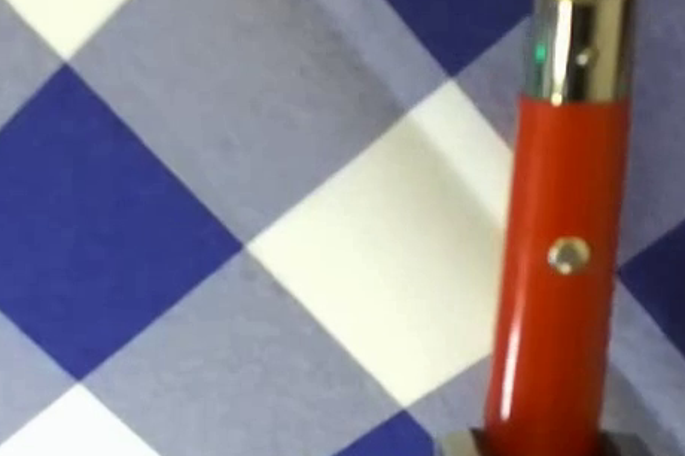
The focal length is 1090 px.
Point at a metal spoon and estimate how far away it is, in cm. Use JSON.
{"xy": [568, 204], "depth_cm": 14.3}
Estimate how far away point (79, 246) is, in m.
0.191
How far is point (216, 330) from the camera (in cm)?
19.7
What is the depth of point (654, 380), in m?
0.190
